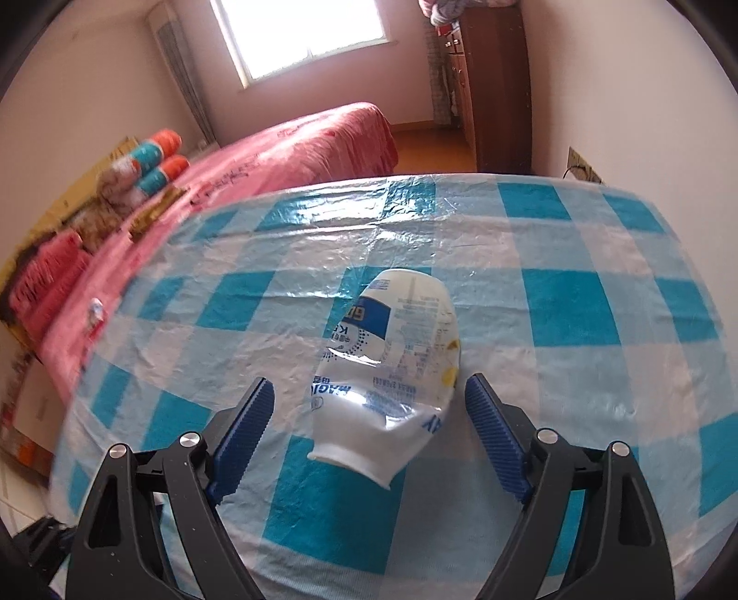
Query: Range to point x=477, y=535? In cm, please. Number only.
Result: 7.9
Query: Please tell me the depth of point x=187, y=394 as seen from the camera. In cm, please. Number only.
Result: 15.0
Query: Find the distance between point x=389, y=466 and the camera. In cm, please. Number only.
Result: 8.9
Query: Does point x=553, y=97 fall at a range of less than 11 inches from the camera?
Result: No.
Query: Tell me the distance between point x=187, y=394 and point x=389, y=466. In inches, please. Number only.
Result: 5.5
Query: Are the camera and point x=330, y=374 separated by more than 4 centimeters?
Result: Yes.
